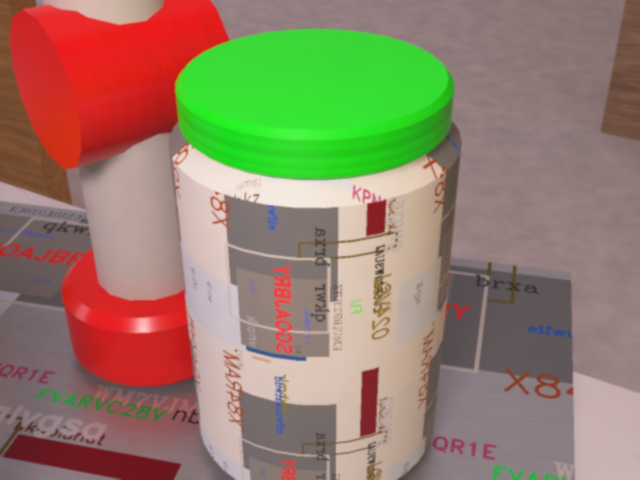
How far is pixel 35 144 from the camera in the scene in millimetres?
1422

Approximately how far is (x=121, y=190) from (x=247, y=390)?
9.1cm

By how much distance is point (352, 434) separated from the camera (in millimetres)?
274

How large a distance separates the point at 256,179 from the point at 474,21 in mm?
3028

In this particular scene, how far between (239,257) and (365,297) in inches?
1.49

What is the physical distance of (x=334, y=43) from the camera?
275 millimetres

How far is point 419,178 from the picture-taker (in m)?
0.236

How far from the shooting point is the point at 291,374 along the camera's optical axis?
10.20 inches

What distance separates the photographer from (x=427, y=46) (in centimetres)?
288.3

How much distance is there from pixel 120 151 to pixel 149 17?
1.85 inches

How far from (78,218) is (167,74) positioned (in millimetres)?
190

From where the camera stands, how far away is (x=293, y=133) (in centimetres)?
22.1

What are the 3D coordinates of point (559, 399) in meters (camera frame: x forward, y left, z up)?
(0.339, -0.095, -0.063)

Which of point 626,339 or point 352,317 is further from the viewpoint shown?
point 626,339

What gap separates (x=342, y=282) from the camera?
241mm

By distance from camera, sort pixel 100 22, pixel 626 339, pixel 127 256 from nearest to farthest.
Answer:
pixel 100 22 < pixel 127 256 < pixel 626 339

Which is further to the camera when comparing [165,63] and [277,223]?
[165,63]

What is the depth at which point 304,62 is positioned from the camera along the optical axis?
26.1cm

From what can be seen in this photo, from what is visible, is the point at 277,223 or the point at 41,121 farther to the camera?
the point at 41,121

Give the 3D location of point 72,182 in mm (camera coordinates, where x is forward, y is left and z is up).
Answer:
(2090, 605, 140)

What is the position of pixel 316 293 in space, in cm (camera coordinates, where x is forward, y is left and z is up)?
(24.2, 0.1, -1.5)

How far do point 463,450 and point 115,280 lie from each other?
14.8 cm

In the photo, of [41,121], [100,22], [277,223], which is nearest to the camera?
[277,223]
